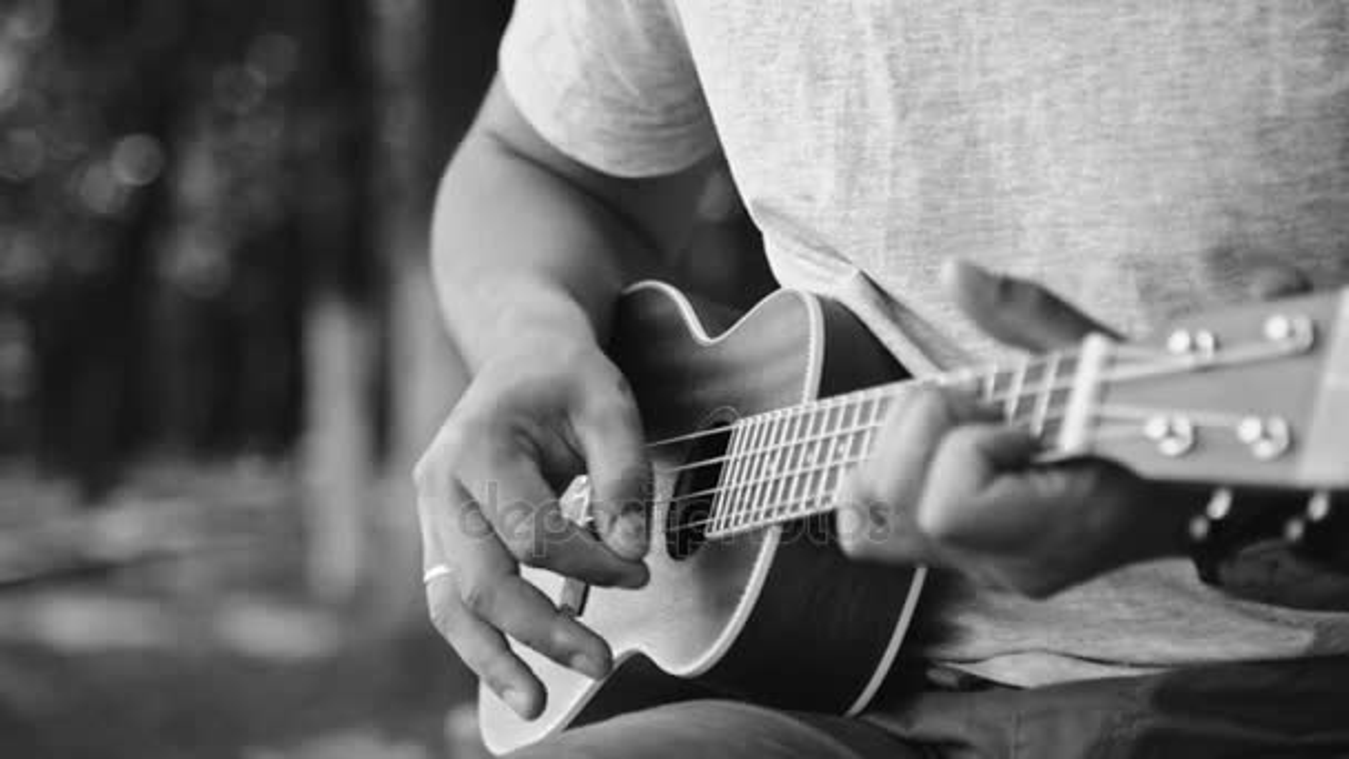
### Check if the fretboard located at <846, 438> is closer to camera than pixel <1077, 400>.
(A) No (B) Yes
A

### From where the camera is, is pixel <1250, 43> the more distant one compared to pixel <513, 203>?
(A) No (B) Yes
A

### Check: the tuning peg located at <1210, 533> nearer than 40 centimeters to camera?
(A) Yes (B) No
B

### How far away from the viewer does pixel <553, 345> sit?
(A) 105.3 centimeters (B) 218.6 centimeters (C) 151.7 centimeters
A

